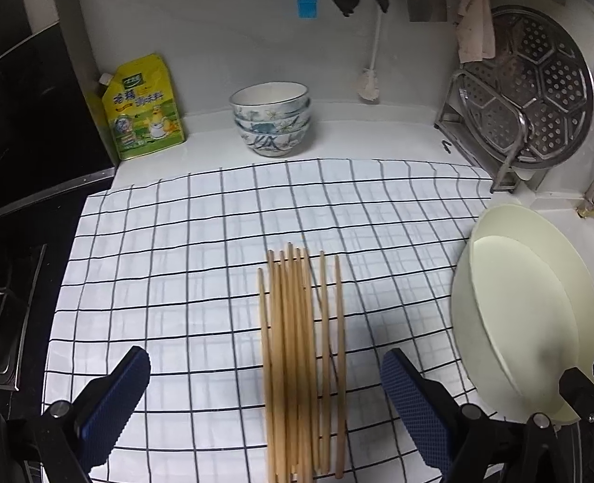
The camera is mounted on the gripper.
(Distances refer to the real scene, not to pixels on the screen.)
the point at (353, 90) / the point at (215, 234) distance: 15.4 in.
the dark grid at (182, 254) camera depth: 12.9 in.
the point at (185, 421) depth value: 8.5 in.
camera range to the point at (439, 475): 7.4 in.
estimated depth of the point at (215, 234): 13.8 in.
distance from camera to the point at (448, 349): 10.9 in.
